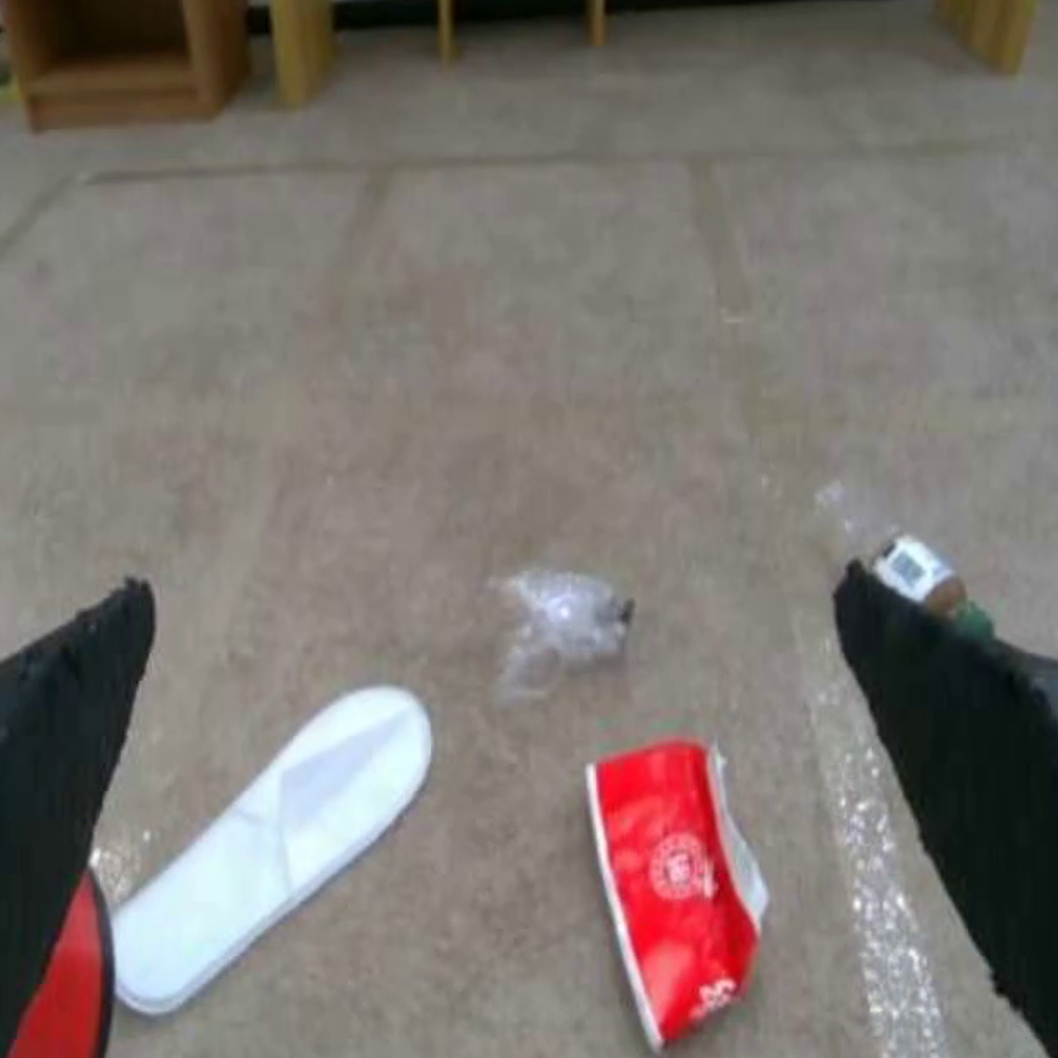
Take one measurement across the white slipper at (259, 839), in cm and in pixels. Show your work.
True size ≈ 9.1 cm
Edge pixels: (228, 806), (312, 895)
Size in pixels = √((312 - 228)² + (895 - 806)²) = 122 px
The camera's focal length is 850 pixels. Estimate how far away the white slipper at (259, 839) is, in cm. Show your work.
Distance from the camera = focal length × true size / size in pixels = 850 × 9.1 / 122 = 63.4 cm
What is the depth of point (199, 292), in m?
1.208
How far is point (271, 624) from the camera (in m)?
0.778
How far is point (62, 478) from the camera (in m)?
0.950
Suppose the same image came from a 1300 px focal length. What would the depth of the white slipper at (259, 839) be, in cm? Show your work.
Distance from the camera = focal length × true size / size in pixels = 1300 × 9.1 / 122 = 97.0 cm
